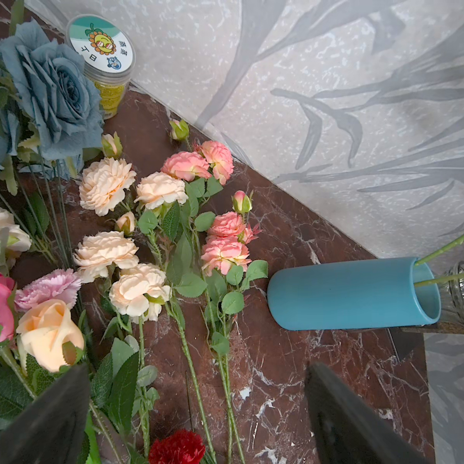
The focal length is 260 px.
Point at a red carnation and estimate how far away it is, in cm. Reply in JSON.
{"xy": [182, 448], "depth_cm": 28.1}
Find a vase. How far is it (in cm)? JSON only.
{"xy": [350, 294], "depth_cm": 33.7}
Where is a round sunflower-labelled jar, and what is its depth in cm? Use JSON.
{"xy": [102, 44], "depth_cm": 32.3}
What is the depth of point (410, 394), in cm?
60.2
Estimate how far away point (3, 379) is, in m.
0.23
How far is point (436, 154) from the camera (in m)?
0.43
